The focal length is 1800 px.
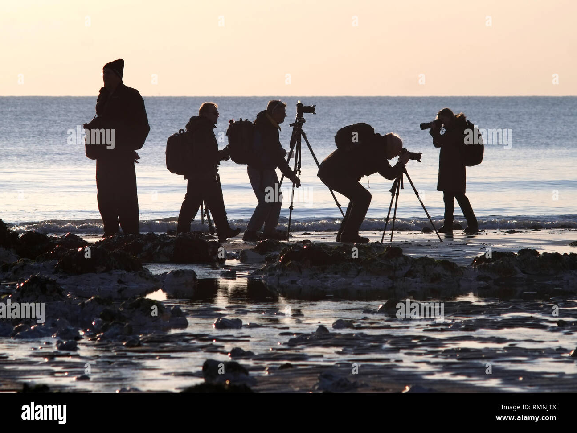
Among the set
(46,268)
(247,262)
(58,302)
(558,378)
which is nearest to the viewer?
(558,378)

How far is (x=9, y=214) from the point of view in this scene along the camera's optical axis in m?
39.7

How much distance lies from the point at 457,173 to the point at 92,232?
7.42m

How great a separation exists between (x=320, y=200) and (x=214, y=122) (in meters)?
21.5

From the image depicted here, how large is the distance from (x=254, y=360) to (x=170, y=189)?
41.6m

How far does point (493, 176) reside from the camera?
204ft

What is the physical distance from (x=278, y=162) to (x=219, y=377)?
586 inches

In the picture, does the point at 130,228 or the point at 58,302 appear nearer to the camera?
the point at 58,302

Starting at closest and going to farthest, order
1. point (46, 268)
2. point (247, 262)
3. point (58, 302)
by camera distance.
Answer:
point (58, 302) → point (46, 268) → point (247, 262)

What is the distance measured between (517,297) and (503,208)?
2762cm

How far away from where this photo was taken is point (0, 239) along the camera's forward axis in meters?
20.9

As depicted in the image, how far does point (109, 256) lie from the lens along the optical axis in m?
17.1

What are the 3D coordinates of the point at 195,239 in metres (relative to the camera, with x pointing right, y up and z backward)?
(-1.09, -0.27, -21.25)

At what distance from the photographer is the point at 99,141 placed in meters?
21.0

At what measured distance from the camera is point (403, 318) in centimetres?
1329

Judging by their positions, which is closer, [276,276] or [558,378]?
[558,378]

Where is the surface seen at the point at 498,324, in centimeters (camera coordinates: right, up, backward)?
(149, -76, -1276)

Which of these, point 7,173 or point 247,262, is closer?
point 247,262

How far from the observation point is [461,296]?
50.6ft

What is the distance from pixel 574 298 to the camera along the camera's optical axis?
15.1 meters

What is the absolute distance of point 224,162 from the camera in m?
71.9

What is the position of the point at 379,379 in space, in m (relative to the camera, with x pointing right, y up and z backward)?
(0.49, -0.88, -9.75)

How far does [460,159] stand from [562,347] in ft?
54.8
